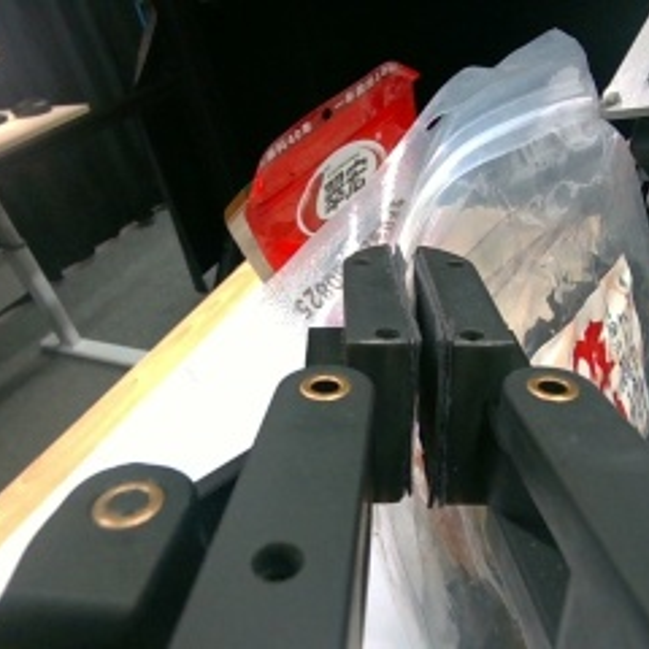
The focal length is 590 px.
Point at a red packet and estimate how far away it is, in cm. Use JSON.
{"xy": [320, 163], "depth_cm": 40.4}
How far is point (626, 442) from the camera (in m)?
0.07
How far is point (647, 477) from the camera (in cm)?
6.0
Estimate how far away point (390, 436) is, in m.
0.09
